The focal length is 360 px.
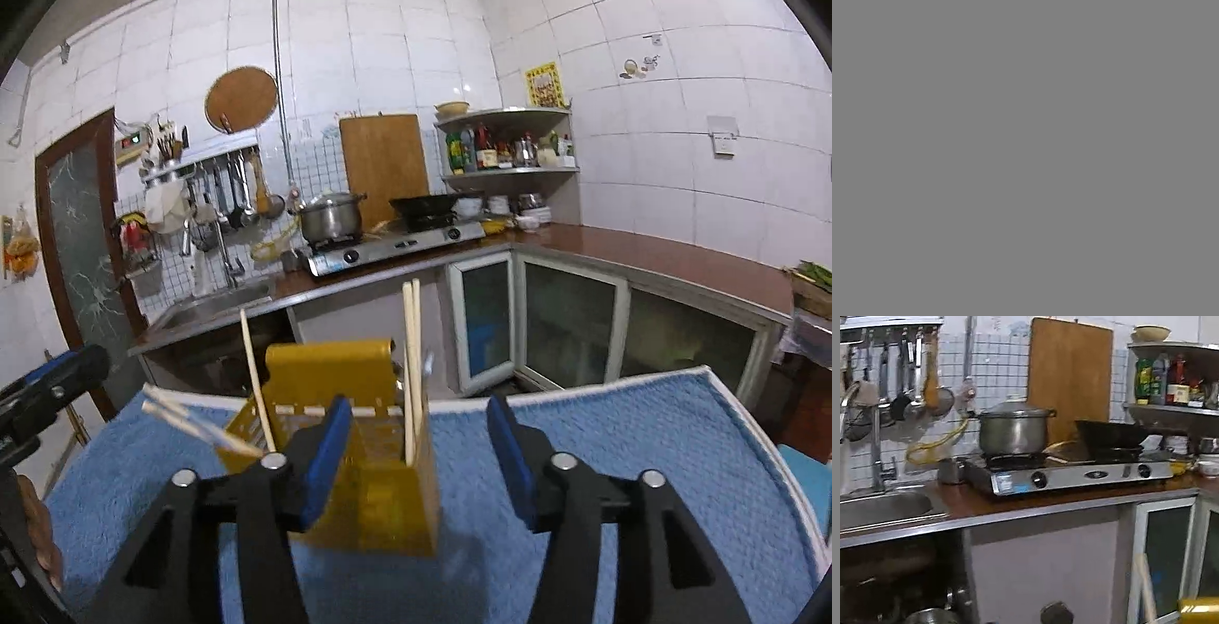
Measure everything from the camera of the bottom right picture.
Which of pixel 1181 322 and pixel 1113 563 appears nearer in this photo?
pixel 1113 563

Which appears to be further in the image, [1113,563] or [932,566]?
[1113,563]

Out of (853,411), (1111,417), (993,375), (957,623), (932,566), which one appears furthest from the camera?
(1111,417)

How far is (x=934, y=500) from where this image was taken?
1.131 meters

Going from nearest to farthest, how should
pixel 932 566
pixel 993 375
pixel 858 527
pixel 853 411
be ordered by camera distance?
pixel 858 527
pixel 932 566
pixel 853 411
pixel 993 375

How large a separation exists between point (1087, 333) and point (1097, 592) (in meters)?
1.161

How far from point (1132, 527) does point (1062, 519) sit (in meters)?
0.265

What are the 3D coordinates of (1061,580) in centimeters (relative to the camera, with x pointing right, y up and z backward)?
(10.3, -37.3, -117.4)

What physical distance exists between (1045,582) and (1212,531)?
67.8 centimetres

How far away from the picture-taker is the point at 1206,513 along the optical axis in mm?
1255

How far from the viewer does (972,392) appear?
4.621ft

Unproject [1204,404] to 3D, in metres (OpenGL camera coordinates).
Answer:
(0.825, 0.346, -1.583)

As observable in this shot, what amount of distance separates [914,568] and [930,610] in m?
0.260

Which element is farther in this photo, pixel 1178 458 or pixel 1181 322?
pixel 1181 322

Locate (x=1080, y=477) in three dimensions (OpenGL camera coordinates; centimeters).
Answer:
(16.5, -2.6, -114.8)

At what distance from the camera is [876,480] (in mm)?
1255

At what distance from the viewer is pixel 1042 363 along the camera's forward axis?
155.0cm

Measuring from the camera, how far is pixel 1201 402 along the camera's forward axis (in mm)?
1589

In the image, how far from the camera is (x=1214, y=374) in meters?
1.652

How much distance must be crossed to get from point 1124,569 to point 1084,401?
807 mm

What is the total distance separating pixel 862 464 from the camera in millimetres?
1321

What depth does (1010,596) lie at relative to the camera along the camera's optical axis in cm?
109.0

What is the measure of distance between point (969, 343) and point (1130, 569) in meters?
1.100
